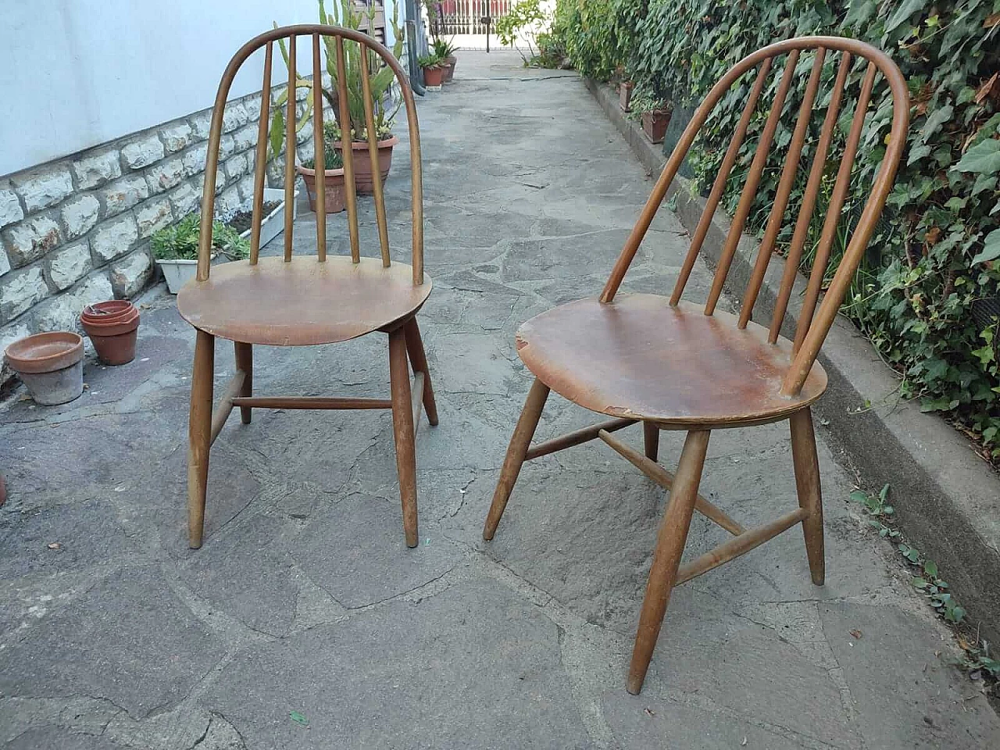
i need the depth for the wooden dowel rung at [289, 152]
Give it in m. -> about 1.86m
Find the distance between the chair leg at [668, 555] and the camera. Give it in m. -> about 1.42m
Distance of the round wooden seat at [661, 363] from the lens, in m? -> about 1.50m
What is the distance between the round wooden seat at [661, 363] and the chair leg at [668, 555], measured point to point, in m? -> about 0.27m
At what distance from the camera does the surface at [548, 552] appear, in m? -> about 1.74m
distance from camera to the surface at [633, 562], in m? -> about 1.71m
